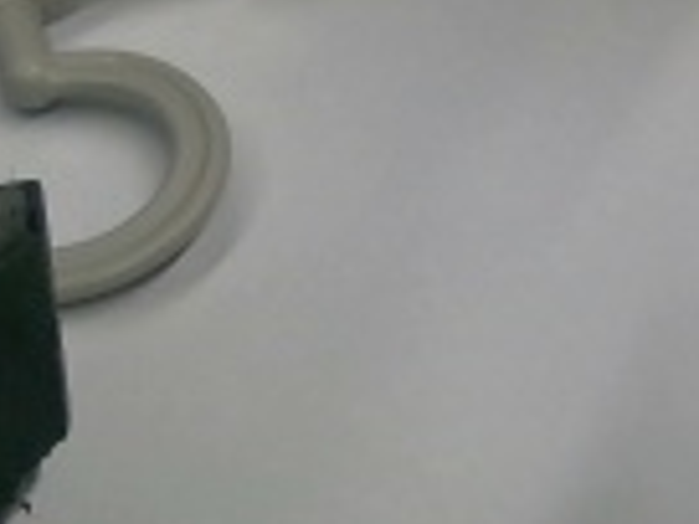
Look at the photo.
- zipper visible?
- no
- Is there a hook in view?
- yes
